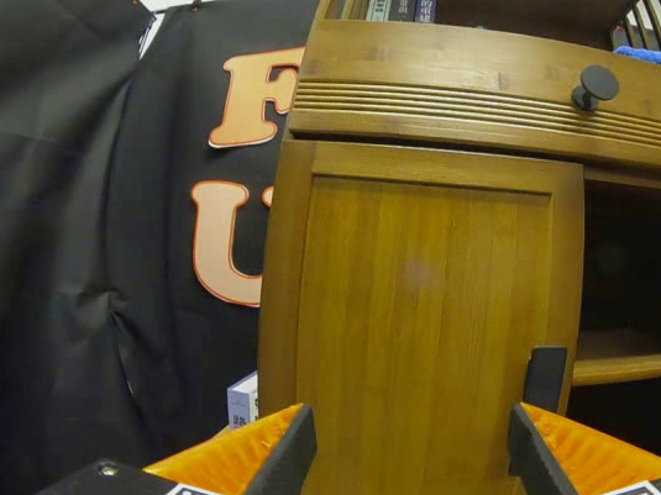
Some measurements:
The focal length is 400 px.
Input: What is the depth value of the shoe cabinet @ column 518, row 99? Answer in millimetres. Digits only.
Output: 288
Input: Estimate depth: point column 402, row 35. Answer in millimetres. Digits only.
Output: 310
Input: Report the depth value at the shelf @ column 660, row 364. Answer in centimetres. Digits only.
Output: 27.8
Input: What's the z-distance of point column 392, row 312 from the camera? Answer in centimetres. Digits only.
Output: 30.8
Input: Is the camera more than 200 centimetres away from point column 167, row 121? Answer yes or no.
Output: No.
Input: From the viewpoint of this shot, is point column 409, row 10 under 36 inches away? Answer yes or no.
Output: Yes.
